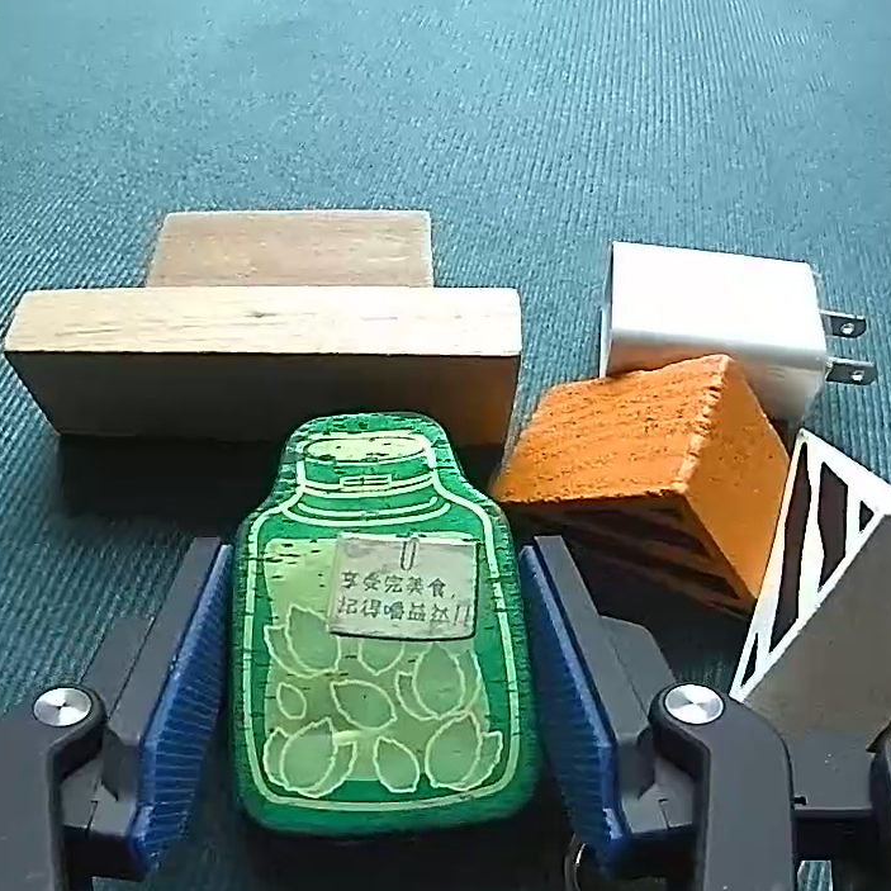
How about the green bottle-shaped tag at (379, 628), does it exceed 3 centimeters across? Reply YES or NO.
YES
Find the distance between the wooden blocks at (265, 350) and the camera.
12.3 centimeters
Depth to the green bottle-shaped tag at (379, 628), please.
10.2 centimeters
